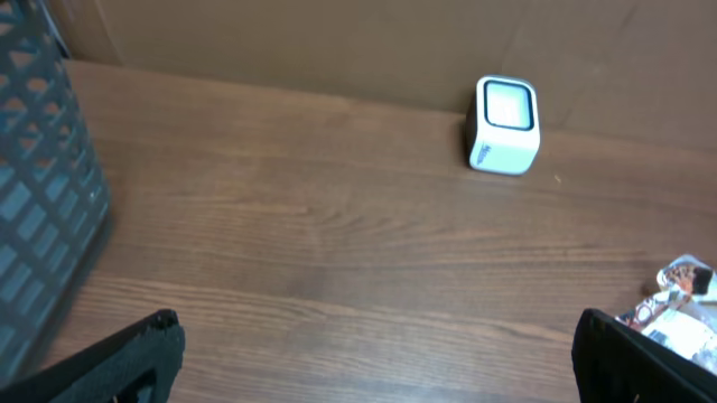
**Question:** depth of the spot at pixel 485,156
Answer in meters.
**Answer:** 0.515 meters

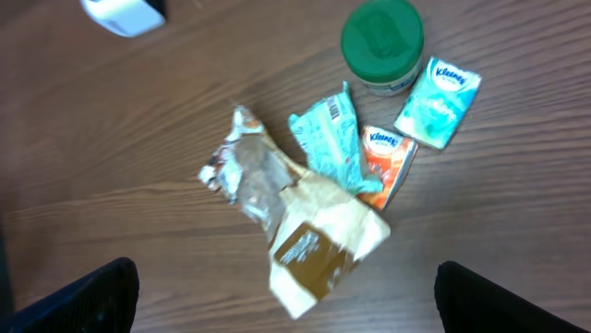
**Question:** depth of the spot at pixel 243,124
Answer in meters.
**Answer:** 0.353 meters

